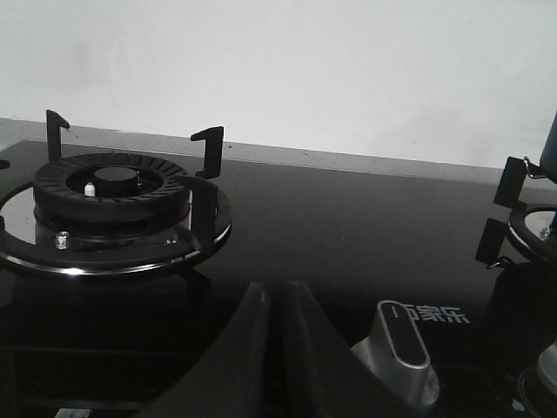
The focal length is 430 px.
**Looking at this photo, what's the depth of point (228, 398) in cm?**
6.4

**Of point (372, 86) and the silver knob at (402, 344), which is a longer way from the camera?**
point (372, 86)

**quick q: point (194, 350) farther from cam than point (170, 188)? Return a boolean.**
false

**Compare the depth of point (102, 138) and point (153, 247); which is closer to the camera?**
point (153, 247)

